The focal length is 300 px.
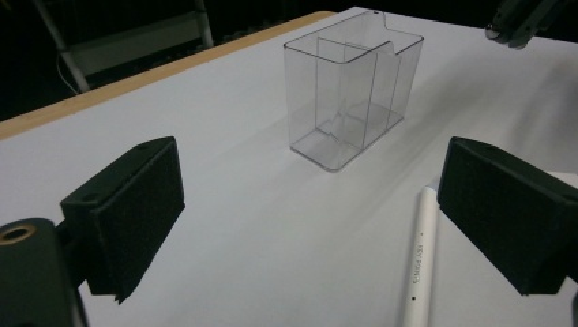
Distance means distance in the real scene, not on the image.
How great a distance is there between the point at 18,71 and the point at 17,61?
44 millimetres

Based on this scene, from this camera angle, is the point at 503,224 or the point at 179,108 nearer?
the point at 503,224

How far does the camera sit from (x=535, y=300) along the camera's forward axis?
177 millimetres

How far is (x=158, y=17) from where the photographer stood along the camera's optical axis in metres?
1.940

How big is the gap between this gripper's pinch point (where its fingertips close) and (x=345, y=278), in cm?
11.2

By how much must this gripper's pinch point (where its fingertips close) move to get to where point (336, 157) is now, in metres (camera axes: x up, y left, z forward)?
(0.008, -0.031, 0.145)

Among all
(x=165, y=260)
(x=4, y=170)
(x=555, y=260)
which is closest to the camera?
(x=555, y=260)

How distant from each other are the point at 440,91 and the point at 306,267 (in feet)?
0.959

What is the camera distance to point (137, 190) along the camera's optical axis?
0.070m

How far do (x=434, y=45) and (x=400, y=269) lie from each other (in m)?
0.422

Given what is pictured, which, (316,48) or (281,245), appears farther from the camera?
(316,48)

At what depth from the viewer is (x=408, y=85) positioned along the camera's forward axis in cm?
29.2

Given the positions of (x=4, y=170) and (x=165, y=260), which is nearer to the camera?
(x=165, y=260)

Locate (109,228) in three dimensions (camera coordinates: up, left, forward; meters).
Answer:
(-0.013, 0.037, 0.061)

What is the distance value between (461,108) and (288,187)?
0.229 metres

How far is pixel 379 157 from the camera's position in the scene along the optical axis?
0.921ft

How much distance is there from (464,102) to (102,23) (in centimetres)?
203.4

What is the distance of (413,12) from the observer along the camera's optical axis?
32.53 inches

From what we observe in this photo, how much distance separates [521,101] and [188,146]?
38.0 cm

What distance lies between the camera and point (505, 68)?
1.329 ft

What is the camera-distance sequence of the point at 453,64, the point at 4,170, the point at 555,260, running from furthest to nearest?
the point at 453,64 → the point at 4,170 → the point at 555,260

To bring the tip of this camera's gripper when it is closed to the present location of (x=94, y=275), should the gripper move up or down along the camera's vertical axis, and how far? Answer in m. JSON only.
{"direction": "down", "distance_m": 0.022}

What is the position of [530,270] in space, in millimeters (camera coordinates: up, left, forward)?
(-23, -53, 64)

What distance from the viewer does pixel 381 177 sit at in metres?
0.260

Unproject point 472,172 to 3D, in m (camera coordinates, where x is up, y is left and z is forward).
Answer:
(-0.002, -0.048, 0.077)

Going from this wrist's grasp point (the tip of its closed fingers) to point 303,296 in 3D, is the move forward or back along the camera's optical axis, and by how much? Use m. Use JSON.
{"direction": "forward", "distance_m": 0.073}

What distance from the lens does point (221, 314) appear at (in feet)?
0.586
